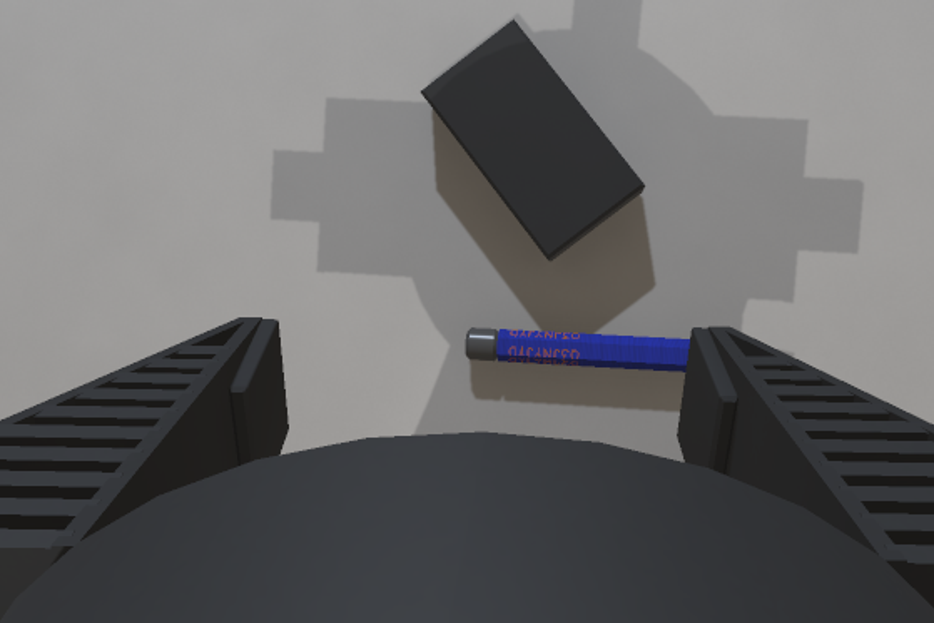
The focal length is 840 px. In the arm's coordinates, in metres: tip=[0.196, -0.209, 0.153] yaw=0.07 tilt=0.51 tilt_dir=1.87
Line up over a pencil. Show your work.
Pencil: at (577, 349)
Going straight down, the gripper lands at: (538, 334)
Error right in the image ≈ 0.011 m
Error up in the image ≈ -0.004 m
Image right, in the arm's axes = (cos(yaw), sin(yaw)) = (cos(0.07), sin(0.07)) = (0.998, 0.070)
Image up, in the arm's axes = (-sin(yaw), cos(yaw)) = (-0.070, 0.998)
Move = error right * image right + error up * image up = 0.011 * (0.998, 0.070) + (-0.004) * (-0.070, 0.998) = (0.011, -0.003) m
Target = tip + move = (0.196, -0.209) + (0.011, -0.003) = (0.207, -0.212) m
Distance to move = sqrt(0.011^2 + (-0.003)^2) = 0.011 m
Lined up already (within 0.02 m)? 0.011 < 0.02, so yes
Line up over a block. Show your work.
Block: at (533, 141)
Going straight down, the gripper lands at: (538, 334)
Error right in the image ≈ -0.001 m
Error up in the image ≈ 0.050 m
Image right, in the arm's axes = (cos(yaw), sin(yaw)) = (cos(0.07), sin(0.07)) = (0.998, 0.070)
Image up, in the arm's axes = (-sin(yaw), cos(yaw)) = (-0.070, 0.998)
Move = error right * image right + error up * image up = -0.001 * (0.998, 0.070) + 0.050 * (-0.070, 0.998) = (-0.004, 0.050) m
Target = tip + move = (0.196, -0.209) + (-0.004, 0.050) = (0.192, -0.159) m
Distance to move = sqrt((-0.004)^2 + 0.050^2) = 0.050 m
Lined up already (within 0.02 m)? 0.050 >= 0.02, so no
